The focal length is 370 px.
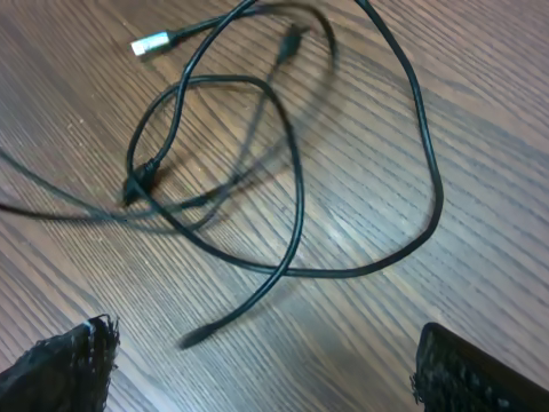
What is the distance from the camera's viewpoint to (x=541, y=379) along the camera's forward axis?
0.21m

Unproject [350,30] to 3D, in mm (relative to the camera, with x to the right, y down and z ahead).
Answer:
(54, -125, 263)

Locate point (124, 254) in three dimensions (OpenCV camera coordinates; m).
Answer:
(-0.110, 0.035, 0.269)

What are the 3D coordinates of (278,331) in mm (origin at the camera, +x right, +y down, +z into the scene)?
(3, 80, 238)

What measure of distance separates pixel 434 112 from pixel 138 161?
212 mm

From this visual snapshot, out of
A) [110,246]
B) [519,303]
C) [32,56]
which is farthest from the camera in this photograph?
[32,56]

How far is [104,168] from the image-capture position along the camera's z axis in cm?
28.4

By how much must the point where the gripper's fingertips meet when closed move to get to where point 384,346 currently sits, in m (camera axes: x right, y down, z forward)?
(0.068, 0.050, 0.130)

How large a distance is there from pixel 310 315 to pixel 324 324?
0.033 ft

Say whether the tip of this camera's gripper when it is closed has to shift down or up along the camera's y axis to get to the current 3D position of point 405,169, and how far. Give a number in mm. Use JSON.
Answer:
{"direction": "up", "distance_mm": 57}

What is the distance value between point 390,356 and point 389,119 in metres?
0.15

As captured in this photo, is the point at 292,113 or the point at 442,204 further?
the point at 292,113

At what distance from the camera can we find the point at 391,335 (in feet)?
0.74

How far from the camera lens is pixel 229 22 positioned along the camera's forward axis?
0.28 metres

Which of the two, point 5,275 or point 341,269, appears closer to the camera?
point 341,269

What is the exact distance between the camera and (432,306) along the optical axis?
0.732 ft

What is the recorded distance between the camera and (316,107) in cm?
25.8

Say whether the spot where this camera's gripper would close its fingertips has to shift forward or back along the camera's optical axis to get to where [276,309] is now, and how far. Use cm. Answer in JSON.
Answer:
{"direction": "forward", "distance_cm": 14.6}

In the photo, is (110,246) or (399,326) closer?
(399,326)

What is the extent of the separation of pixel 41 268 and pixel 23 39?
0.20 m

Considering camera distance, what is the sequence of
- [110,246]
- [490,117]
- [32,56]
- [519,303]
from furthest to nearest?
1. [32,56]
2. [110,246]
3. [490,117]
4. [519,303]

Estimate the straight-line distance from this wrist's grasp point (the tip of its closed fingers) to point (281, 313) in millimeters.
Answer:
149

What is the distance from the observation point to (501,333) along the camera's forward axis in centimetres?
21.4

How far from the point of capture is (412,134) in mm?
243

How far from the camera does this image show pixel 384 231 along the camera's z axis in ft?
0.77

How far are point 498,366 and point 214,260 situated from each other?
0.666 ft

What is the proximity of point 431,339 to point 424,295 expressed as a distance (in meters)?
0.15
